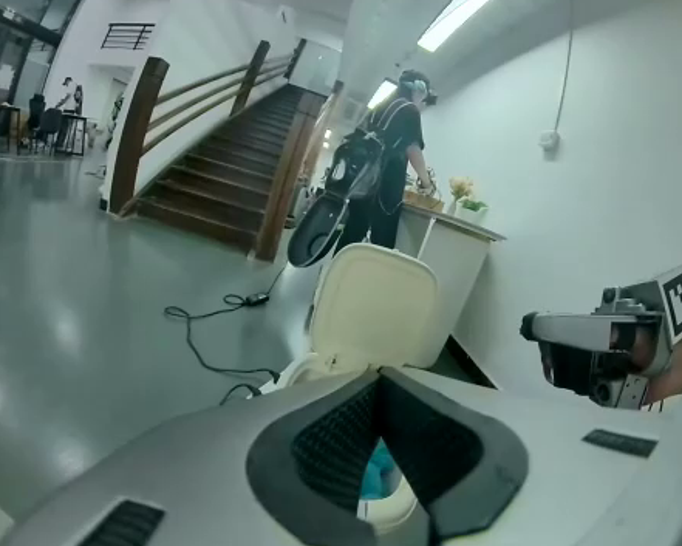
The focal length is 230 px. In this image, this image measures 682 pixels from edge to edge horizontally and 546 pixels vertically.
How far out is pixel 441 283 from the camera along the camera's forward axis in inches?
39.97

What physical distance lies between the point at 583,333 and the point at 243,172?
2868mm

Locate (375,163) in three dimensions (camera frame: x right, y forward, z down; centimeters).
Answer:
(16.3, 110.7, -56.3)

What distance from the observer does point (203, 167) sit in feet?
7.725

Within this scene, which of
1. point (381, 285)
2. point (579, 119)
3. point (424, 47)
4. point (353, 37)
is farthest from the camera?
point (353, 37)

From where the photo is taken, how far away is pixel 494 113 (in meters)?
1.272

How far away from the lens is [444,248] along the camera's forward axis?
0.974m

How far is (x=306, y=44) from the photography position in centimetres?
415.9

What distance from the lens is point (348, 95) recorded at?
11.163 ft

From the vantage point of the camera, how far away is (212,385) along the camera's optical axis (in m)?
0.733

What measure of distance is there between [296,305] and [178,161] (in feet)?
7.391

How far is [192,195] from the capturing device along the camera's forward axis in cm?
202.7

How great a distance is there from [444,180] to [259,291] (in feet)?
5.733

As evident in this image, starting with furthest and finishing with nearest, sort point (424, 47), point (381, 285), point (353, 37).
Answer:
1. point (353, 37)
2. point (424, 47)
3. point (381, 285)

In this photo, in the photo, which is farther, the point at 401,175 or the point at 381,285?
the point at 401,175

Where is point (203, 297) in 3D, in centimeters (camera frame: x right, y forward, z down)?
(-72.7, 118.4, 13.8)

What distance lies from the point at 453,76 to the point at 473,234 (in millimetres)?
2507

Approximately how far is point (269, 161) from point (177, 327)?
2.452 metres

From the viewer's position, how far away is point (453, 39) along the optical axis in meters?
1.540

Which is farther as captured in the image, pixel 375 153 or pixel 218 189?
pixel 218 189

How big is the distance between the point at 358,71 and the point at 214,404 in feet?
12.725

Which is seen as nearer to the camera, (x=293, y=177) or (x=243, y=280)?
(x=243, y=280)

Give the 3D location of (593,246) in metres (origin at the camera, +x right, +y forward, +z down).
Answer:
(0.974, 0.596, -0.081)
